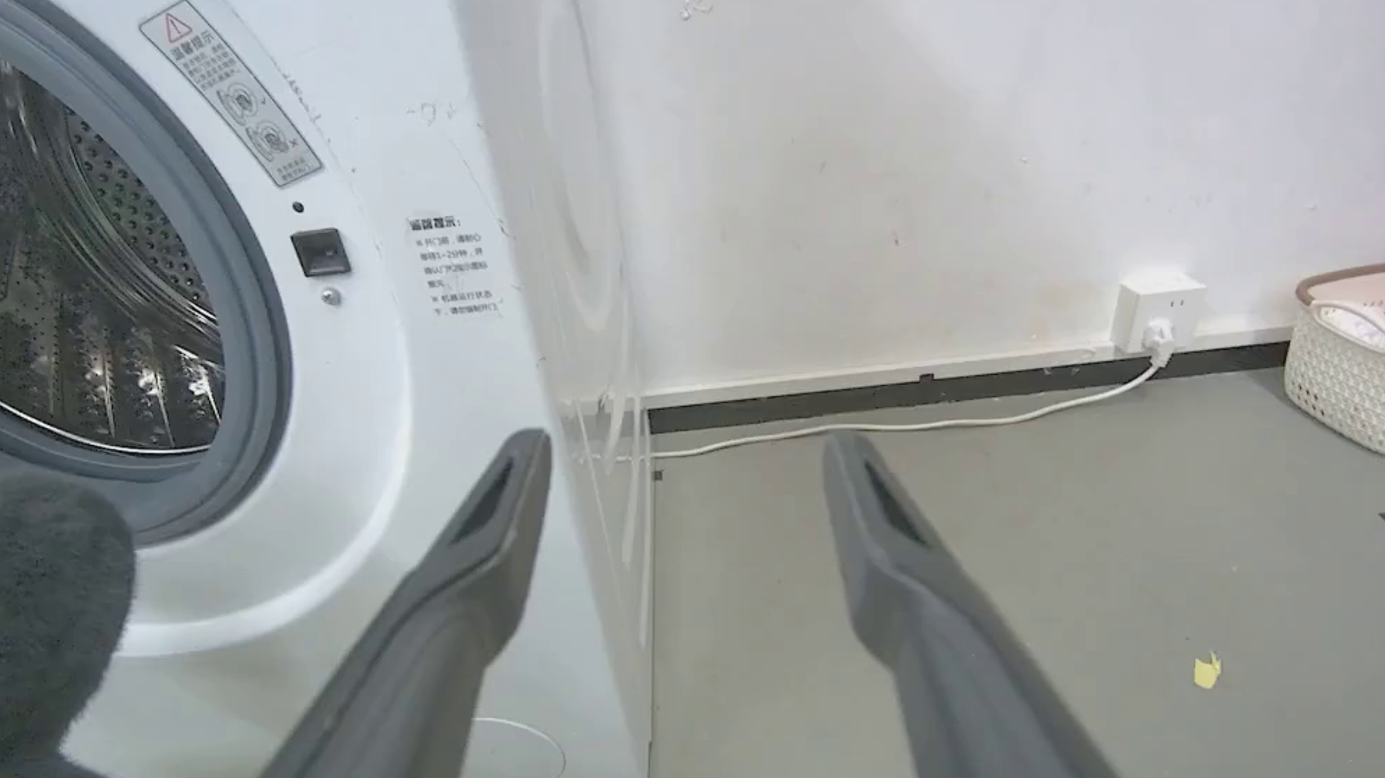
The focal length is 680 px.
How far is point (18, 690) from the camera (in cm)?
25.3
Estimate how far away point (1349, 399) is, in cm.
76.8
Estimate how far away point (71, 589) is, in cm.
26.6
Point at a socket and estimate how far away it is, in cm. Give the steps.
Pixel: (1158, 296)
Edge pixels: (1116, 312), (1204, 312)
Size in pixels = 1204 - 1116 = 88 px
Physical size ≈ 10.8 cm
Distance = focal length * physical size / size in pixels = 680 * 10.8 / 88 = 83.5 cm
